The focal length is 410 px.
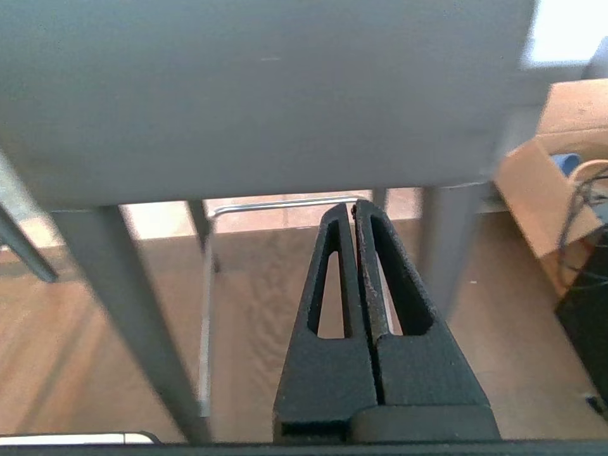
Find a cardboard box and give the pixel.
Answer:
[581, 164]

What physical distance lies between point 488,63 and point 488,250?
2.582ft

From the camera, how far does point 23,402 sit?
2.550 ft

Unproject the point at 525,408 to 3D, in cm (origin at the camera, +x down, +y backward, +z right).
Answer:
(32.4, -70.5, 39.9)

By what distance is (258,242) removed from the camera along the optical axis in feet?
3.396

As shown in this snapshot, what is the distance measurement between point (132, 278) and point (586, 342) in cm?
79.5

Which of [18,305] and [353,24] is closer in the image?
[353,24]

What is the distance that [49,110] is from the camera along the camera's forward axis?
0.879 ft

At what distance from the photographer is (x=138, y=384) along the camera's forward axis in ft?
2.592

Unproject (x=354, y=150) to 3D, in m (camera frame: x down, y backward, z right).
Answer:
(-0.057, -0.299, 0.038)

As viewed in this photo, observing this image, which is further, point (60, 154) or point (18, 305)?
point (18, 305)

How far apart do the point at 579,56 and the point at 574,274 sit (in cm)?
73.4

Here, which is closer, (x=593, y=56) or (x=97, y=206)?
(x=97, y=206)

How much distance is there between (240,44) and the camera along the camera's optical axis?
0.800ft

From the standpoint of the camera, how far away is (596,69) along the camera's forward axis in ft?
3.671

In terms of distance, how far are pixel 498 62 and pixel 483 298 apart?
2.350ft

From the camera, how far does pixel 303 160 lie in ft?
0.996

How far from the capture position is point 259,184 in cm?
31.7
